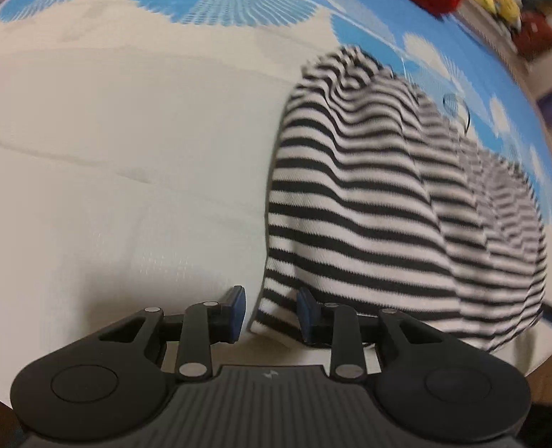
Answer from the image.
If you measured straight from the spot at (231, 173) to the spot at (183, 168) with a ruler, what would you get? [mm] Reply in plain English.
The distance of the spot at (231, 173) from the spot at (183, 168) is about 30 mm.
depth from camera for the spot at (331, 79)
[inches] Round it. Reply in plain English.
The distance between the lens and the spot at (331, 79) is 8 in.
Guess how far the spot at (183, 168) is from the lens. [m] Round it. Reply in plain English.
Seen from the camera, the spot at (183, 168) lies at a depth of 0.16 m.
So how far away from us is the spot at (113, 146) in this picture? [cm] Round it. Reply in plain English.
The spot at (113, 146) appears at a camera distance of 14 cm.
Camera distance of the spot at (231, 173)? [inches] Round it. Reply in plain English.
The z-distance from the camera to the spot at (231, 173) is 6 in.
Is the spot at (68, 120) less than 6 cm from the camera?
Nope.
